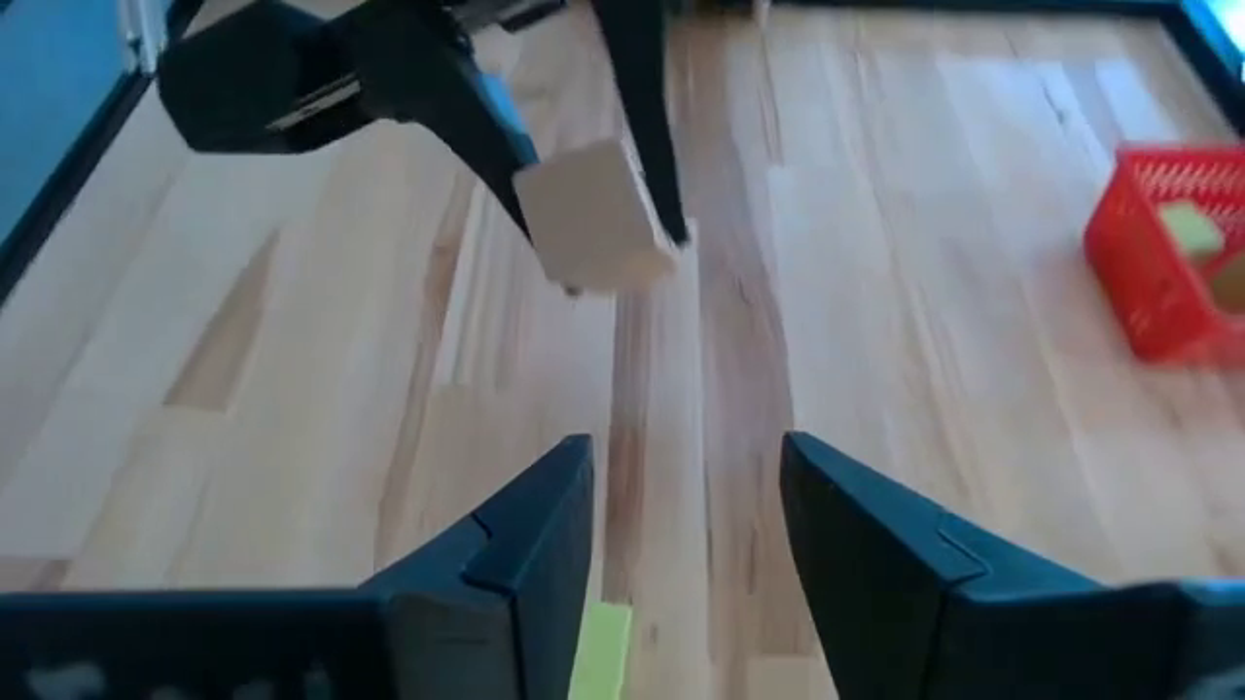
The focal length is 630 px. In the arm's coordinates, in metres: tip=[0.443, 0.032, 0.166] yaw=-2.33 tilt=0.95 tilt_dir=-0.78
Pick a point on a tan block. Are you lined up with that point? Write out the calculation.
Tan block: pixel (604, 245)
Going straight down, the gripper lands at: (649, 636)
Gap right in the picture ≈ -0.017 m
Gap up in the picture ≈ 0.066 m
Picture right, in the arm's axes = (cos(yaw), sin(yaw)) = (cos(-2.33), sin(-2.33)) = (-0.688, -0.725)
Picture up, in the arm's axes = (-sin(yaw), cos(yaw)) = (0.725, -0.688)
Move = gap right × picture right + gap up × picture up = -0.017 × (-0.688, -0.725) + 0.066 × (0.725, -0.688) = (0.060, -0.033) m
Goal = tip + move = (0.443, 0.032) + (0.060, -0.033) = (0.503, -0.001) m
Distance to move = √(0.060² + (-0.033)²) = 0.068 m
Lined up (within 0.02 m)? 0.068 ≥ 0.02, so no
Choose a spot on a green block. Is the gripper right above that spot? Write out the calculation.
Green block: pixel (1195, 232)
Going straight down, the gripper lands at: (649, 636)
Gap right in the picture ≈ 0.285 m
Gap up in the picture ≈ 0.185 m
Picture right, in the arm's axes = (cos(yaw), sin(yaw)) = (cos(-2.33), sin(-2.33)) = (-0.688, -0.725)
Picture up, in the arm's axes = (-sin(yaw), cos(yaw)) = (0.725, -0.688)
Move = gap right × picture right + gap up × picture up = 0.285 × (-0.688, -0.725) + 0.185 × (0.725, -0.688) = (-0.062, -0.334) m
Goal = tip + move = (0.443, 0.032) + (-0.062, -0.334) = (0.381, -0.302) m
Distance to move = √((-0.062)² + (-0.334)²) = 0.340 m
Lined up (within 0.02 m)? 0.340 ≥ 0.02, so no
